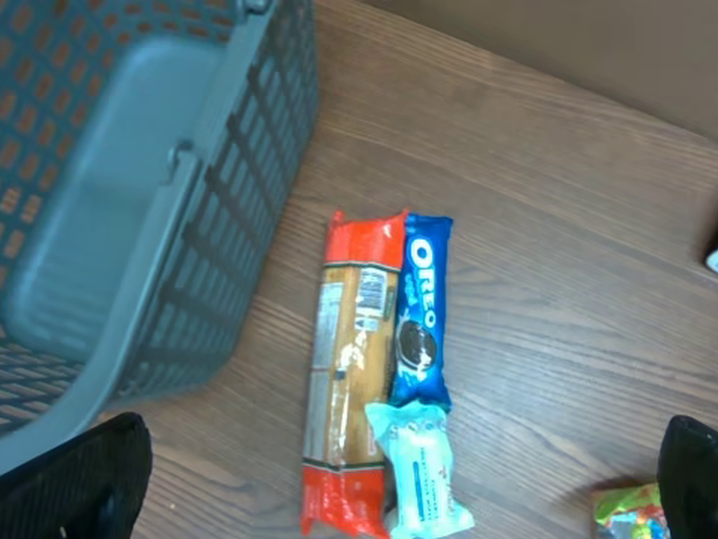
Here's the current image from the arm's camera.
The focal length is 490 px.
what depth is point (609, 478) at
(Unit: metres) A rough figure will do. 0.44 m
Any idea how far point (3, 229) is from point (247, 399) (metres)? A rough figure will do. 0.28 m
Judge whether point (433, 151) lies more than 0.3 m away from the camera. Yep
